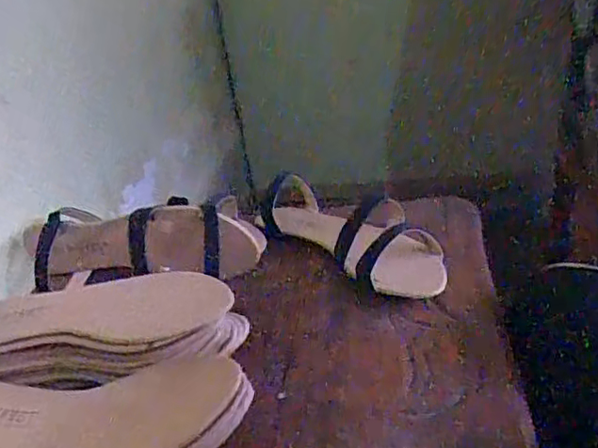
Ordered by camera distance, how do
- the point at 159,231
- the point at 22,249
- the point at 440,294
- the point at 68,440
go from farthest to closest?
the point at 22,249 → the point at 159,231 → the point at 440,294 → the point at 68,440

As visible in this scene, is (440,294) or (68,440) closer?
(68,440)

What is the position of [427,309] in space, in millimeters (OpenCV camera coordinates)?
(106, 71, 474)

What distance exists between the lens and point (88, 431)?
0.377 m

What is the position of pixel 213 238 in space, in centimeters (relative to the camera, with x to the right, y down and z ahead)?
(-7.7, 1.3, 52.8)

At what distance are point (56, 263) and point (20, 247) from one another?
53 millimetres

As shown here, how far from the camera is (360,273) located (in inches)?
19.14

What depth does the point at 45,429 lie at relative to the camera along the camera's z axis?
0.386 metres

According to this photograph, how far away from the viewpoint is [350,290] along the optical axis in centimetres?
49.2

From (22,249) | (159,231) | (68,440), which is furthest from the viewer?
(22,249)

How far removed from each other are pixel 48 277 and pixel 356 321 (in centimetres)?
29.9

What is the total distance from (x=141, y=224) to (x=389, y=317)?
0.771 ft

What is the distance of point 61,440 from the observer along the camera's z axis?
0.376 meters

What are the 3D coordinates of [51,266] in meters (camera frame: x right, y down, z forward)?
(-0.233, 0.040, 0.557)

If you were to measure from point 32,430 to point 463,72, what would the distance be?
1.232 ft

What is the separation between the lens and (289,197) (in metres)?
0.614

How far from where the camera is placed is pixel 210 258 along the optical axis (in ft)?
1.758

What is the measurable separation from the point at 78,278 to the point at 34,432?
0.200 metres

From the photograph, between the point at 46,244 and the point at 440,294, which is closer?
the point at 440,294

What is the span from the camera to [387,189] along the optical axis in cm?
52.8

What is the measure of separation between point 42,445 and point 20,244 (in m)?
0.266

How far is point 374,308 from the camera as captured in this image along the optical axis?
477 millimetres
